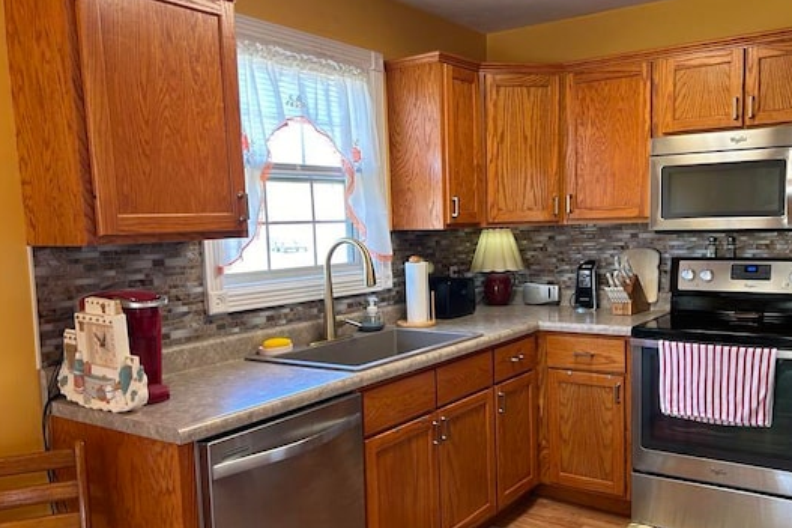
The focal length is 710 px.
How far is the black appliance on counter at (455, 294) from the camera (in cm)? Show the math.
Opposite edges: (430, 289), (476, 289)
Physical span ≈ 21.6 cm
Apparent span = 476 - 430 = 46 px
Depth = focal length * physical span / apparent span = 710 * 21.6 / 46 = 333.4 cm
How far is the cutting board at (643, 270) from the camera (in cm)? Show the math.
Opposite edges: (627, 249), (656, 302)
Physical span ≈ 30.5 cm
Apparent span = sqrt((656 - 627)^2 + (302 - 249)^2) = 60 px
Depth = focal length * physical span / apparent span = 710 * 30.5 / 60 = 360.9 cm
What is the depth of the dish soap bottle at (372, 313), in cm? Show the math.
Opposite edges: (372, 294), (372, 331)
Physical span ≈ 15.8 cm
Apparent span = 331 - 294 = 37 px
Depth = focal length * physical span / apparent span = 710 * 15.8 / 37 = 303.2 cm
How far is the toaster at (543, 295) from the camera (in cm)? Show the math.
Opposite edges: (522, 293), (560, 293)
Physical span ≈ 21.0 cm
Apparent span = 560 - 522 = 38 px
Depth = focal length * physical span / apparent span = 710 * 21.0 / 38 = 392.4 cm
